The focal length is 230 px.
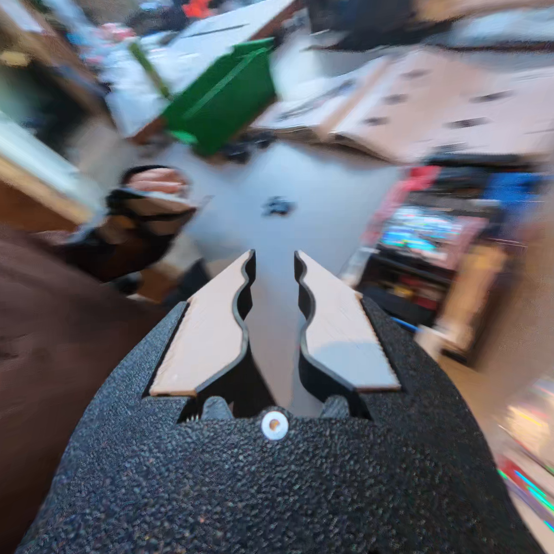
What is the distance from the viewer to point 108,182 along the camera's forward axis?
329.7 cm

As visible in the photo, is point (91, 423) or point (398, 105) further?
point (398, 105)

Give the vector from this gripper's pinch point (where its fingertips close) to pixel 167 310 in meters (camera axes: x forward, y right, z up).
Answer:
(0.278, -0.203, -0.076)

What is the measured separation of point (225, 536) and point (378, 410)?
1.61 inches

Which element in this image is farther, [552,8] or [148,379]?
[552,8]

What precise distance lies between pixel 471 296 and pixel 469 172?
0.137 meters

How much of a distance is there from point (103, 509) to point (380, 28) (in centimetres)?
83.4

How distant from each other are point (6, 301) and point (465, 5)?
27.24 inches

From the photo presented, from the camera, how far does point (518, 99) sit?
30.3 cm

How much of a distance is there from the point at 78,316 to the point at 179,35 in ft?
6.752

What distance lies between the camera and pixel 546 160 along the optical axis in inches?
10.02

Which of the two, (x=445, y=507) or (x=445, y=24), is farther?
(x=445, y=24)

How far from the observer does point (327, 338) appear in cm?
7.8

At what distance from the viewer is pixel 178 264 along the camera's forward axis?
1.342m

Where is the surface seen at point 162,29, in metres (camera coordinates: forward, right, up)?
(4.000, -1.969, 4.258)

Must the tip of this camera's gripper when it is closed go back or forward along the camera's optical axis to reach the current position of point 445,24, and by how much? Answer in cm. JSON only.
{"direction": "forward", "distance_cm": 30.0}

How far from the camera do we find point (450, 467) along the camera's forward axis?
0.160 ft

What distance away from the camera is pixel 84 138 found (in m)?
4.936

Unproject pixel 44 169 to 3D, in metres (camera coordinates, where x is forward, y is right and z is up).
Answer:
(3.758, -3.753, 1.738)

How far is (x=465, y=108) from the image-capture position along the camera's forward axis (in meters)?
0.332

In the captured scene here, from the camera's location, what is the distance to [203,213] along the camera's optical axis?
1.646 ft

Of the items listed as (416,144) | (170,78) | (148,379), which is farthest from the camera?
(170,78)

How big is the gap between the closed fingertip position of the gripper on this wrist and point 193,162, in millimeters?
623

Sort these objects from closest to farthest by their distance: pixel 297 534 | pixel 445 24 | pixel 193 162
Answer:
pixel 297 534
pixel 445 24
pixel 193 162

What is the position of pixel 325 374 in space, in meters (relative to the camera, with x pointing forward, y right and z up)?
(0.068, 0.014, -0.028)

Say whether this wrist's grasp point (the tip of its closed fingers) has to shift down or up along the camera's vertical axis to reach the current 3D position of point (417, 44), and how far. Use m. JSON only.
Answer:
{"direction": "up", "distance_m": 0.454}

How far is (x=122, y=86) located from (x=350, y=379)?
1.209 meters
